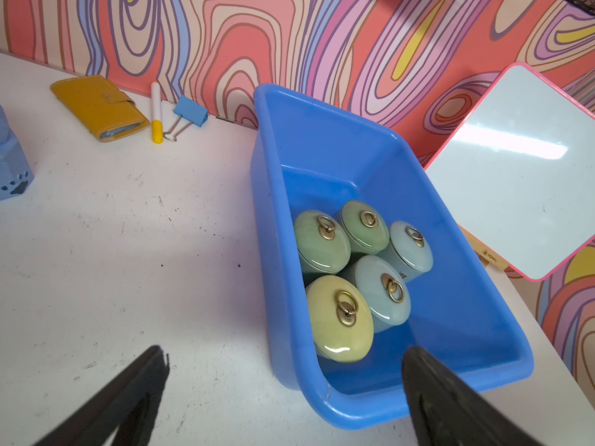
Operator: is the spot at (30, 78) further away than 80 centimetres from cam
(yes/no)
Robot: No.
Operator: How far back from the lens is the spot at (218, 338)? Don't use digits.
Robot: Twenty-seven centimetres.
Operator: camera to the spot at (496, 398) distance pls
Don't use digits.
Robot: Forty-one centimetres.
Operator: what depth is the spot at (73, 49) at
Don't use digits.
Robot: Thirty-seven centimetres.
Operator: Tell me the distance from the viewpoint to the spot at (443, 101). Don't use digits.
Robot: Sixty centimetres.
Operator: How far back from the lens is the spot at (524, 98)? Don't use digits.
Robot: Forty-eight centimetres.
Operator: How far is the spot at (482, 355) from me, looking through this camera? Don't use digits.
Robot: Thirty-two centimetres.
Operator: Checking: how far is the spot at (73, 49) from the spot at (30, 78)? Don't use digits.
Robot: Eight centimetres.
